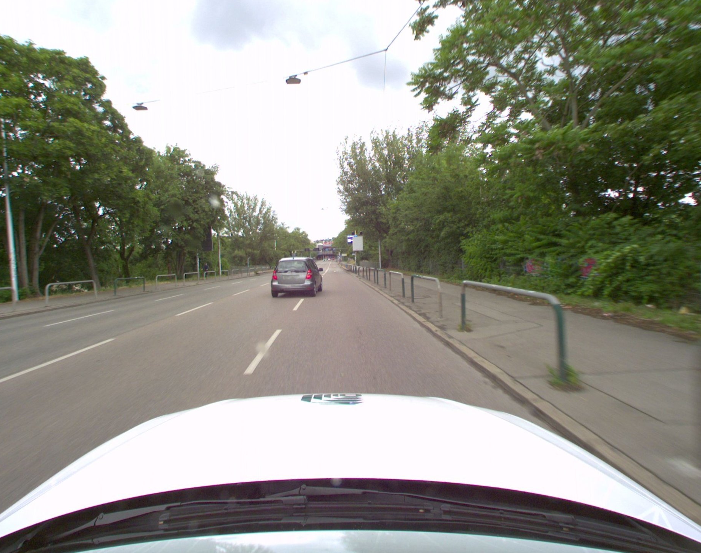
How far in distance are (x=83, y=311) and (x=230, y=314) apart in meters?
6.51

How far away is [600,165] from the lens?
39.9ft

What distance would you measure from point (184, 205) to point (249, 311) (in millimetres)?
27420

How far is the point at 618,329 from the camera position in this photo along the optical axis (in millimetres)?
6724

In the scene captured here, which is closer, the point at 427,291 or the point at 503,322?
the point at 503,322

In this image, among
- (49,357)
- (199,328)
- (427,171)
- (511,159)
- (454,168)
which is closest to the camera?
(49,357)

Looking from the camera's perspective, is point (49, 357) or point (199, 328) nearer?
point (49, 357)

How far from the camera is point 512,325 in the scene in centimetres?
745

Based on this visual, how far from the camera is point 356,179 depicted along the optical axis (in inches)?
1702

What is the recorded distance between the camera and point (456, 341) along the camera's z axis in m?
6.41

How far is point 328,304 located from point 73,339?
686cm

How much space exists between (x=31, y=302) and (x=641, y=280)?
2163 centimetres

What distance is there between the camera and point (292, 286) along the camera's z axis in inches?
532

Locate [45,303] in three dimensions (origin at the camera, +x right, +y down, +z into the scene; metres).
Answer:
(-12.97, 1.12, 15.00)

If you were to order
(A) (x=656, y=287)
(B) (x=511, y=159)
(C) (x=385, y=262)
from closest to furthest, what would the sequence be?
(A) (x=656, y=287), (B) (x=511, y=159), (C) (x=385, y=262)

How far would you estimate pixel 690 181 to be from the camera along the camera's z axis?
11.6 meters

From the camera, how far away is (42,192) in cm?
1518

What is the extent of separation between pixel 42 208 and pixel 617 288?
25.0 meters

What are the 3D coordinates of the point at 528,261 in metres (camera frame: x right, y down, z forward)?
(6.49, -0.59, 14.05)

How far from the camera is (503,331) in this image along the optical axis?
6961mm

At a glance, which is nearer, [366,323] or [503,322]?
[503,322]

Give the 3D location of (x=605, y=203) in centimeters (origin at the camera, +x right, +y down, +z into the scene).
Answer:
(964, -279, 1463)

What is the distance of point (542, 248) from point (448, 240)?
11483 millimetres
